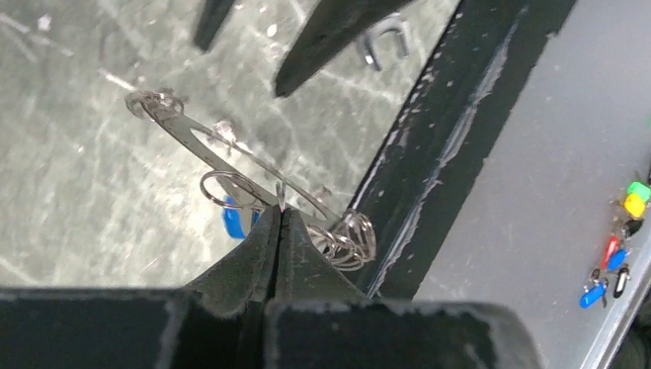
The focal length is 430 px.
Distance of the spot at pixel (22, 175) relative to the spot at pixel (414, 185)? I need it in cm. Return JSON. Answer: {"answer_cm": 30.7}
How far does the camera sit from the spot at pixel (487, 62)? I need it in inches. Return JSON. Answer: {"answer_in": 15.9}
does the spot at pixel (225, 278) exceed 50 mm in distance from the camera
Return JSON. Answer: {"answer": true}
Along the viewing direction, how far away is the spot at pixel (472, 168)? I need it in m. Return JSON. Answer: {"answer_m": 0.428}
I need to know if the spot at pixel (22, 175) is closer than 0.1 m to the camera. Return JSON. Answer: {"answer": false}
